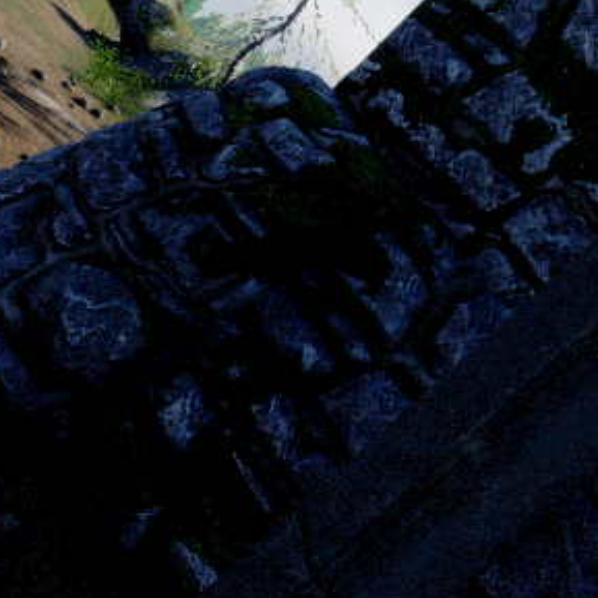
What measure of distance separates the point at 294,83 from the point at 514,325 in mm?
3281

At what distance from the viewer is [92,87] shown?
15323 mm

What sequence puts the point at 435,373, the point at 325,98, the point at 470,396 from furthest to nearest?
1. the point at 325,98
2. the point at 435,373
3. the point at 470,396

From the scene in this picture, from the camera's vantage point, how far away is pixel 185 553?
14.2 ft

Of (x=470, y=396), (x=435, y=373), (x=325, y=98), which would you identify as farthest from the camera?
(x=325, y=98)

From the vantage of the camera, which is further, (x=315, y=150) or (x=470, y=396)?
(x=315, y=150)

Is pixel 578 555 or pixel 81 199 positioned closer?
pixel 578 555

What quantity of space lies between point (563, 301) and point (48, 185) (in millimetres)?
3757

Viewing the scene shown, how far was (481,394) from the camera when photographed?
6.49ft

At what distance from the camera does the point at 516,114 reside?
4.52 m

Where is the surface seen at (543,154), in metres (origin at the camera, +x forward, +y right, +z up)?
(4.45, 1.72, 1.03)

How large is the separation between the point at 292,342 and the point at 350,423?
610 millimetres

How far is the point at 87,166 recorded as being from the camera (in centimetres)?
456

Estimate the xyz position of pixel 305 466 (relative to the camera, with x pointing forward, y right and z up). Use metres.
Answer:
(4.28, 0.06, -0.98)

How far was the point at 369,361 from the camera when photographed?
425 cm

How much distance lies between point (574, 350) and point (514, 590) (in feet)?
2.54

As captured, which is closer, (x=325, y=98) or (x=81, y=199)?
(x=81, y=199)

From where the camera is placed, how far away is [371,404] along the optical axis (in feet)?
13.8

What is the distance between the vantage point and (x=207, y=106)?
456 cm

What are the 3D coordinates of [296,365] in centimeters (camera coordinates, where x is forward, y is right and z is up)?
(432, 0, -38)

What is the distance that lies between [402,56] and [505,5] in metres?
0.85

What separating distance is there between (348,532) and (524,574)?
21.7 inches

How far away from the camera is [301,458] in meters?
4.29
